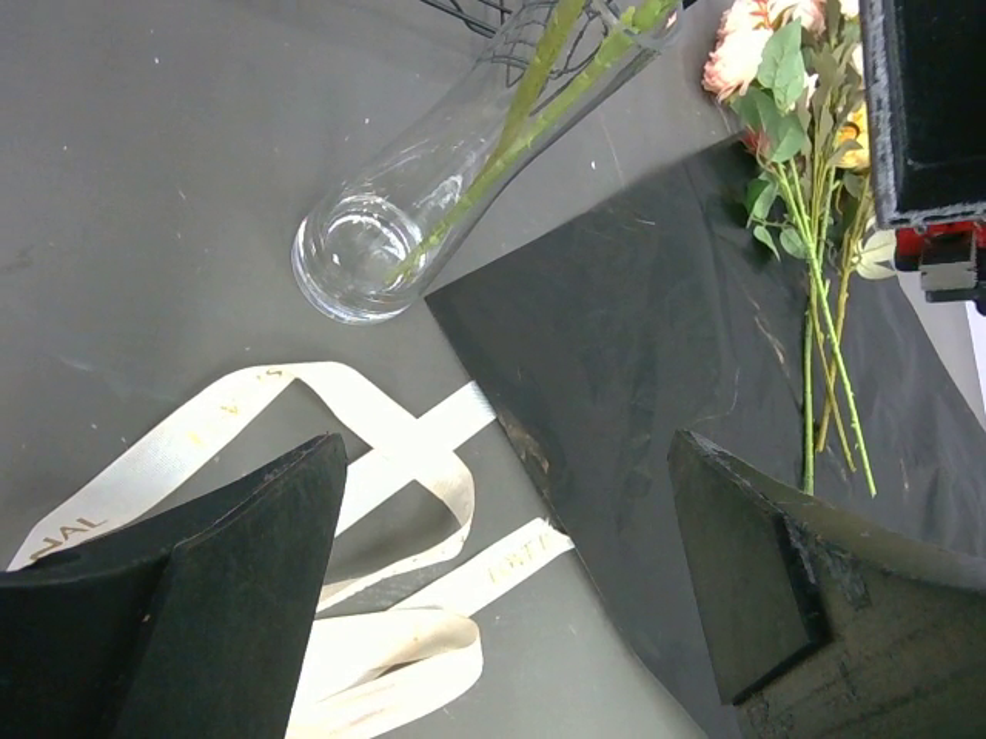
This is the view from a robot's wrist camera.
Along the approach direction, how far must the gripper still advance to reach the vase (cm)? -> 11.4 cm
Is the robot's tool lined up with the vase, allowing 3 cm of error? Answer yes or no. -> yes
